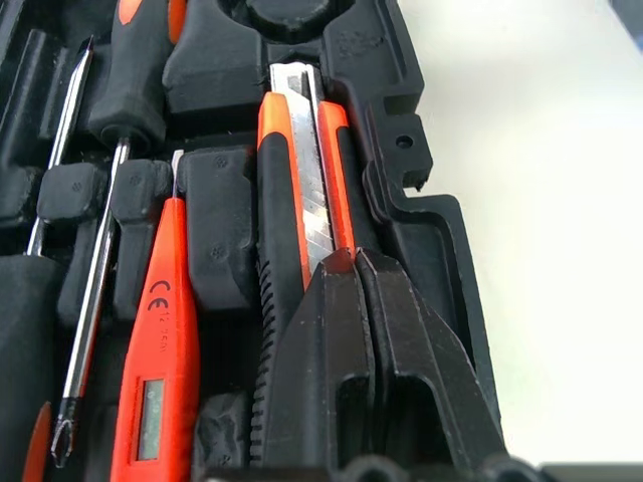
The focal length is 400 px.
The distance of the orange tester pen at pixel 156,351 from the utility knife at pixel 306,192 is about 6 cm.
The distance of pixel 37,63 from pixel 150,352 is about 12 cm.
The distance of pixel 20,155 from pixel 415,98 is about 13 cm.
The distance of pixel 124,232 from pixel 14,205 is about 4 cm.
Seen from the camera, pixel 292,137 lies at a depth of 12 cm.
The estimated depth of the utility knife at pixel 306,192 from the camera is 11 cm.
